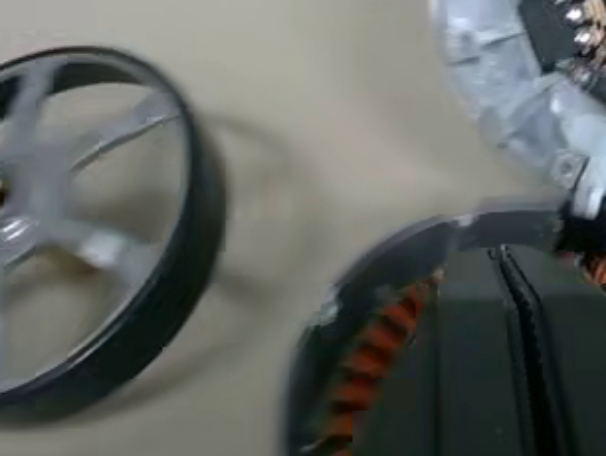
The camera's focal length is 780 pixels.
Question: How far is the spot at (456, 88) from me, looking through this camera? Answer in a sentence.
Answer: The spot at (456, 88) lies at roughly 5.8 inches from the camera.

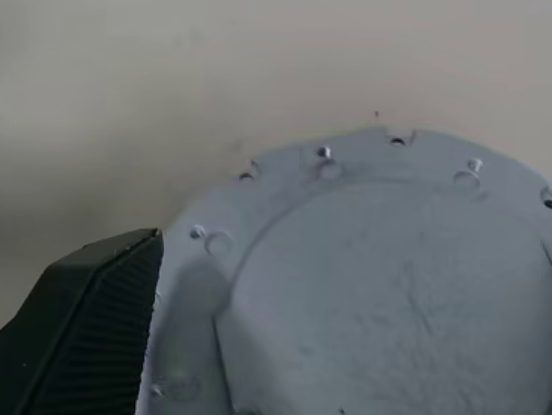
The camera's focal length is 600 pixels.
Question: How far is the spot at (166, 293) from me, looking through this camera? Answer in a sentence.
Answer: The spot at (166, 293) lies at roughly 4.1 inches from the camera.

